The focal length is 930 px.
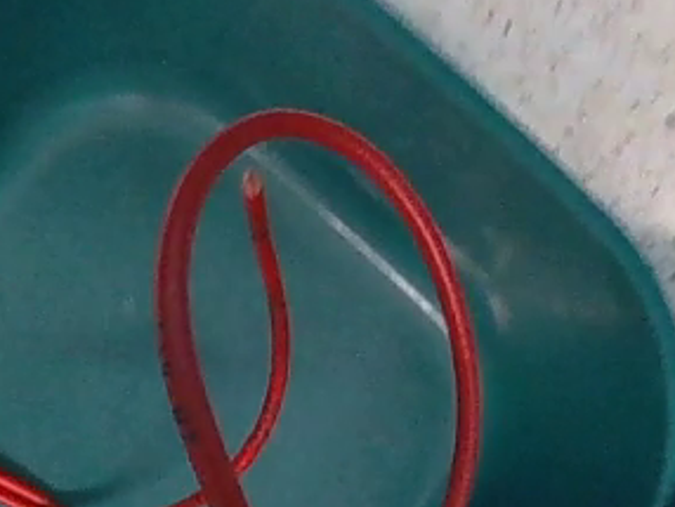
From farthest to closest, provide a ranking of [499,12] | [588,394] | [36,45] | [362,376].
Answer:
[499,12] → [362,376] → [588,394] → [36,45]

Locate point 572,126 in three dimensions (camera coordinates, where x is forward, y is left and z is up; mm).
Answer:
(265, -65, 35)

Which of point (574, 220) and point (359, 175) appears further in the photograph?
point (359, 175)

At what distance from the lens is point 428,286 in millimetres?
232

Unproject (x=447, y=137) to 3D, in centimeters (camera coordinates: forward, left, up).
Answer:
(18.8, -2.1, 2.2)

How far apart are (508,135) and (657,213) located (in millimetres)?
108

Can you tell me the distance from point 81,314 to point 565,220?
0.107 metres

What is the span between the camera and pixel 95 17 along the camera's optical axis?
183mm

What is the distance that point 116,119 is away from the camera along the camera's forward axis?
0.214 metres

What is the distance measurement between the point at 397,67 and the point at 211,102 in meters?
0.054

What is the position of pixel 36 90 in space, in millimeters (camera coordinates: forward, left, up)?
(196, 64, 34)

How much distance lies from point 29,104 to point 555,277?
0.118m

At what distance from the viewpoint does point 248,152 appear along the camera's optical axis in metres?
0.225

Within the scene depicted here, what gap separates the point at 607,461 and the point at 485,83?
11.1 centimetres

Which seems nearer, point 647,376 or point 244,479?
point 647,376

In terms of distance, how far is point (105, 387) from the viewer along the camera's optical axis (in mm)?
207

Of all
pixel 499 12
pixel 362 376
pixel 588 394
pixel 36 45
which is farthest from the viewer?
pixel 499 12

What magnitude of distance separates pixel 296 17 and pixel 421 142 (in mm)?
36

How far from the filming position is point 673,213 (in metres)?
0.272

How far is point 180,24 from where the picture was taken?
19.0cm

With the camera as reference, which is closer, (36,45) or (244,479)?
(36,45)

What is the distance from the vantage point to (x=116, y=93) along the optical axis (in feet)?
0.691

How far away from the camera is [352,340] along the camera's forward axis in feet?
0.748
